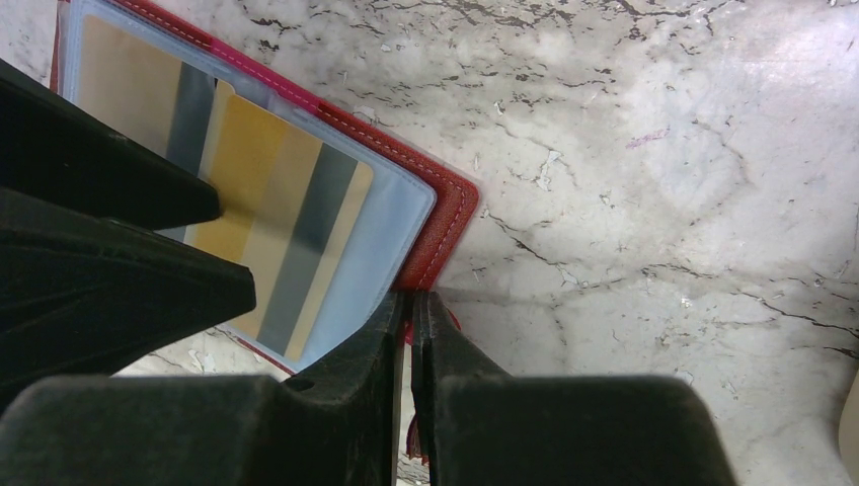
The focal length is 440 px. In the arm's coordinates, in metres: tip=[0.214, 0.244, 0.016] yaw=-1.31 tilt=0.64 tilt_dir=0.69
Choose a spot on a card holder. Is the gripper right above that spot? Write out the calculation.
Card holder: at (448, 227)
Going straight down, the gripper lands at: (417, 293)
Offset right in the image ≈ 0.011 m
Offset up in the image ≈ 0.026 m
Image right, in the arm's axes = (cos(yaw), sin(yaw)) = (cos(-1.31), sin(-1.31)) = (0.258, -0.966)
Image up, in the arm's axes = (-sin(yaw), cos(yaw)) = (0.966, 0.258)
Move = offset right × image right + offset up × image up = 0.011 × (0.258, -0.966) + 0.026 × (0.966, 0.258) = (0.028, -0.004) m
Target = tip + move = (0.214, 0.244) + (0.028, -0.004) = (0.242, 0.240) m
Distance to move = √(0.028² + (-0.004)²) = 0.028 m
Lined up (within 0.02 m)? 0.028 ≥ 0.02, so no
